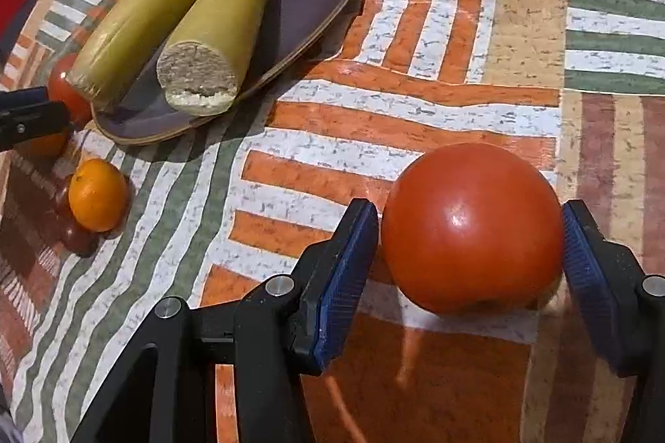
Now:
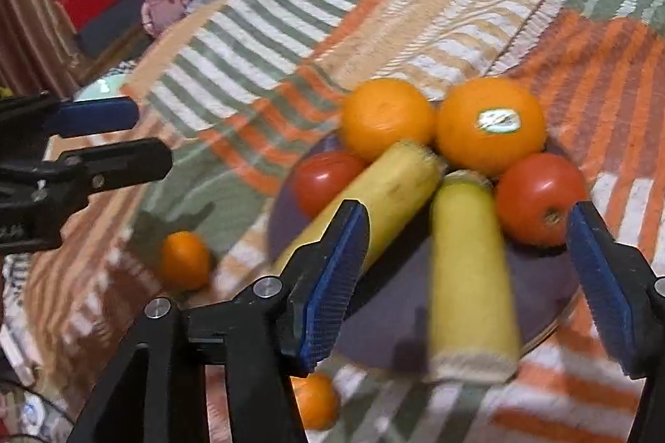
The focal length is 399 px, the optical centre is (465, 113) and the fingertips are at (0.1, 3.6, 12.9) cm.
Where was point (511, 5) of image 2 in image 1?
out of view
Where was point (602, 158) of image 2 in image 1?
out of view
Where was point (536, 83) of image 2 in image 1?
out of view
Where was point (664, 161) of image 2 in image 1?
out of view
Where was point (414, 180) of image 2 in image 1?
out of view
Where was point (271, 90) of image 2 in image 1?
out of view
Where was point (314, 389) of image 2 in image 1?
[98, 174]
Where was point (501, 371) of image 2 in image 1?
[219, 83]
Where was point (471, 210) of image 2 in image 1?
out of view
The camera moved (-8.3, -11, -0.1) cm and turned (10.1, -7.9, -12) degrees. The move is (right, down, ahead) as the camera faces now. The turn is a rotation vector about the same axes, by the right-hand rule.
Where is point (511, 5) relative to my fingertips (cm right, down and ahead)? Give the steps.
Same point in image 1: out of view, so can't triangulate
Estimated depth: about 35.3 cm
Right of the camera: about 4.2 cm
Down from the camera: about -9.9 cm
Offset = (right, down, depth) - fingertips = (4.2, -9.9, 35.3) - (0.1, 3.6, 12.9) = (4.1, -13.5, 22.4) cm
Between the fingers? no
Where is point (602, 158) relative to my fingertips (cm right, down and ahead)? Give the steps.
Same point in image 1: out of view, so can't triangulate
Estimated depth: about 24.9 cm
Right of the camera: about 9.0 cm
Down from the camera: about 2.9 cm
Offset = (right, down, depth) - fingertips = (9.0, 2.9, 24.9) - (0.1, 3.6, 12.9) = (8.9, -0.7, 12.0) cm
Between the fingers? no
